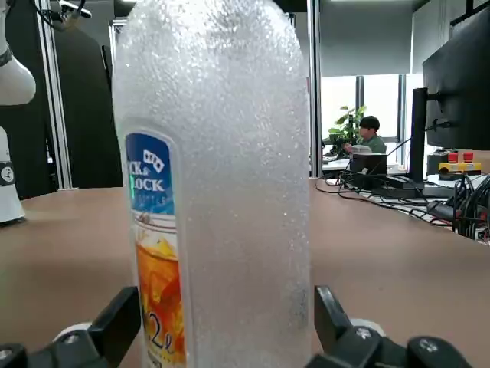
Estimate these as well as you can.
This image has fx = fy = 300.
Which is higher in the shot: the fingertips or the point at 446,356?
The fingertips.
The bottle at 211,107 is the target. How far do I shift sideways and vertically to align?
0.4 cm left and 8.8 cm up.
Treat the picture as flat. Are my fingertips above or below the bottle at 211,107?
Below.
